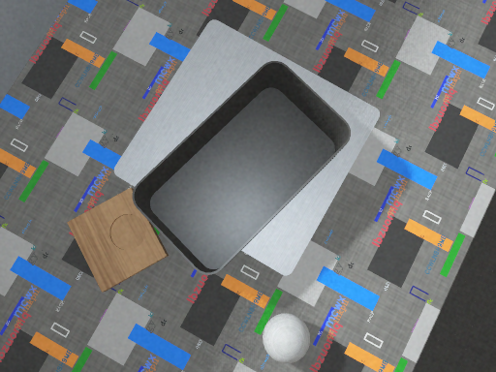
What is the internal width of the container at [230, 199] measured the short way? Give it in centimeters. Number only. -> 13.2
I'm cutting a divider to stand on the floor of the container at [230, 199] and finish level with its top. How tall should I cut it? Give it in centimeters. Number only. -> 7.8
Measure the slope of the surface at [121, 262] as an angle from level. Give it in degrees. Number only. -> 0
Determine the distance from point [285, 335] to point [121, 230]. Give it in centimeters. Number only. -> 24.3
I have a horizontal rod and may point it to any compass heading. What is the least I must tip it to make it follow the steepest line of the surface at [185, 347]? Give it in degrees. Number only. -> 0
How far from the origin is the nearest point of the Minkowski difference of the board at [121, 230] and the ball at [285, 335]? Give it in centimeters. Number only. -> 15.0
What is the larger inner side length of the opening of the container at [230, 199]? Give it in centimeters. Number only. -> 23.8
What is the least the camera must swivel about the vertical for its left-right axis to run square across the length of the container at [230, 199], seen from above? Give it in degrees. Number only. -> 45
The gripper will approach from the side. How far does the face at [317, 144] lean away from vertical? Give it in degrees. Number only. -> 90
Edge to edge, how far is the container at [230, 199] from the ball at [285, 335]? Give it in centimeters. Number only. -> 8.4
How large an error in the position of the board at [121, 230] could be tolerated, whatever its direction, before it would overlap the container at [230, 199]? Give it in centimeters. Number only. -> 0.6
